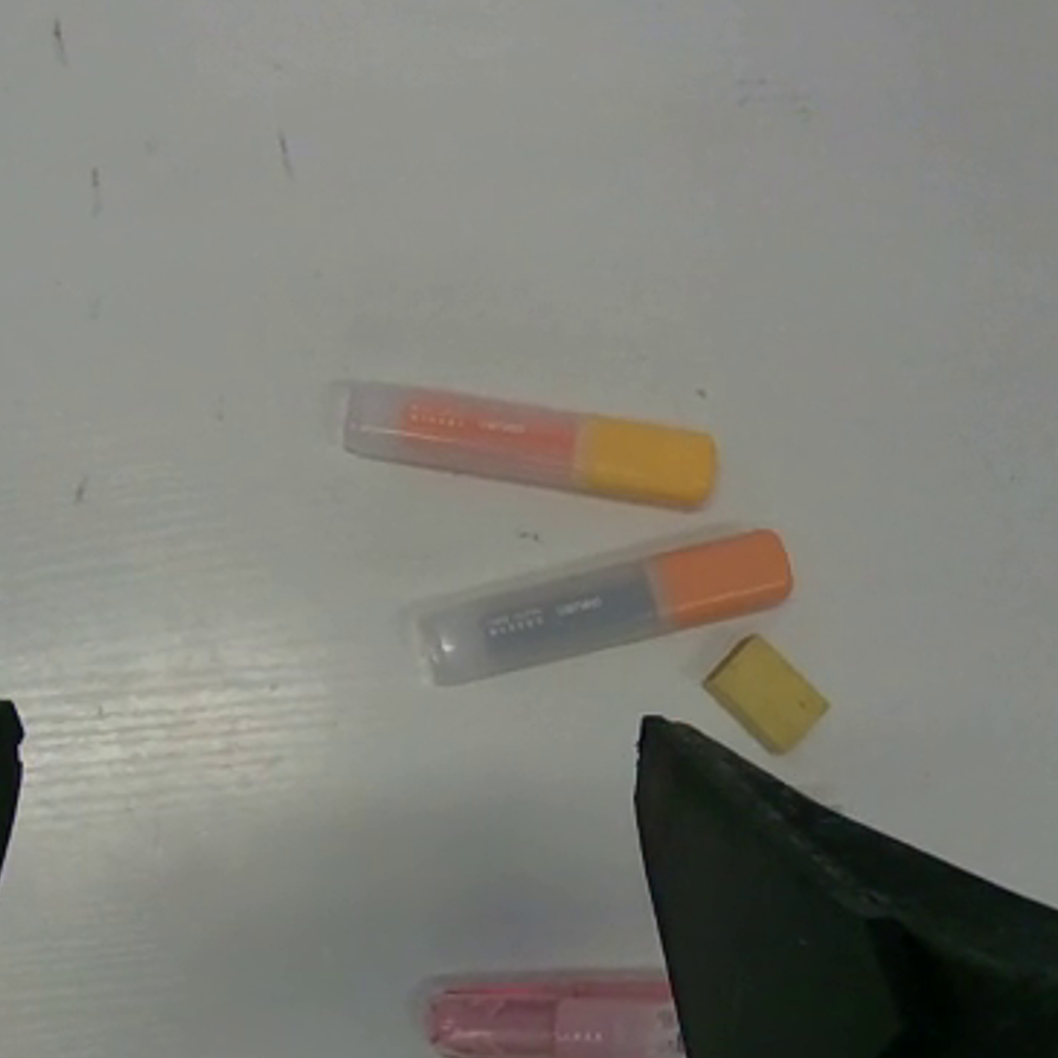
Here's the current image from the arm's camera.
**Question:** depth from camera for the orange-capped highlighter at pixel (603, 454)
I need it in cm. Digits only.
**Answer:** 35.7

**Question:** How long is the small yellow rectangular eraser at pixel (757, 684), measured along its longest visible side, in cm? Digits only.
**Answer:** 3.4

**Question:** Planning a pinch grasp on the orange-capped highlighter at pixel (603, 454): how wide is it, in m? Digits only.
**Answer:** 0.023

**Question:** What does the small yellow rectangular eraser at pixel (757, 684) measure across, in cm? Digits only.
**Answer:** 2.4

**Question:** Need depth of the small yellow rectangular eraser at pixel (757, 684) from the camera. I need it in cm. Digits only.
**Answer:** 35.3

